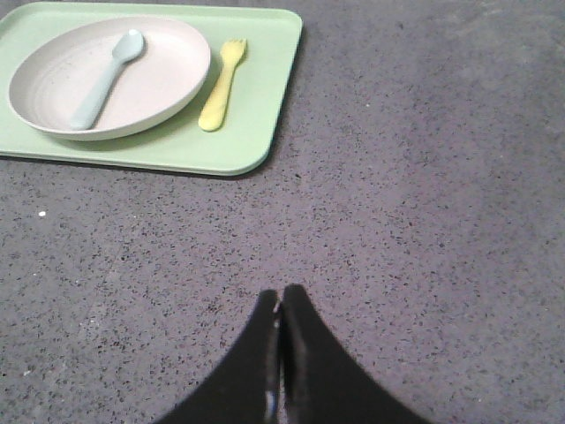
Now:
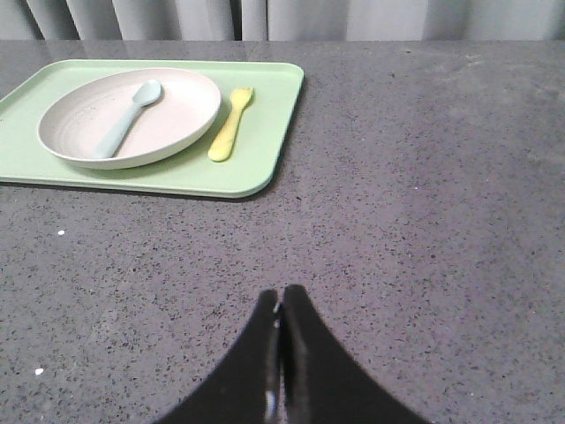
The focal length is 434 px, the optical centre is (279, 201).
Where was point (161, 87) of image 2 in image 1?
[144, 39]
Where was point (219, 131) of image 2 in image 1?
[210, 94]
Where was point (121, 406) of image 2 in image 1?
[115, 412]
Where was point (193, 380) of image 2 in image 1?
[189, 383]
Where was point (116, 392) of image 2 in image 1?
[108, 396]
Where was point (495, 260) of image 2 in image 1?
[507, 249]
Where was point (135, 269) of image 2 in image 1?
[124, 258]
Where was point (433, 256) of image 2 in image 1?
[441, 245]
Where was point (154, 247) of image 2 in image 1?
[143, 232]
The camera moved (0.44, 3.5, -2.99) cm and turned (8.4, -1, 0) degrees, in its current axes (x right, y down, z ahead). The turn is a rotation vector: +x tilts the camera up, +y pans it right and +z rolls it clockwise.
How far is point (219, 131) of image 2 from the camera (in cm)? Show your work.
Match in image 1: (210, 94)
Lens distortion: small
Without the rotation = (210, 94) rotated by (-8.4, 1, 0) degrees = (219, 160)
Parallax in y = 160 − 131 = 29 px
Pixels from centre = 160 − 201 = -41 px
Depth = (focal length × move down − pixels from centre × move ahead) ÷ parallax = (434 × 3.5 − (-41) × (-2.99)) ÷ 29 = (1519 − 122.59) ÷ 29 = 1396.41 ÷ 29 = 48.2 cm
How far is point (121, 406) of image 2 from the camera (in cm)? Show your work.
Match in image 1: (115, 412)
Lens distortion: small
Without the rotation = (115, 412) rotated by (-8.4, 1, 0) degrees = (110, 496)
Parallax in y = 496 − 406 = 90 px
Pixels from centre = 496 − 201 = 295 px
Depth = (focal length × move down − pixels from centre × move ahead) ÷ parallax = (434 × 3.5 − 295 × (-2.99)) ÷ 90 = (1519 − (-882.05)) ÷ 90 = 2401.05 ÷ 90 = 26.7 cm
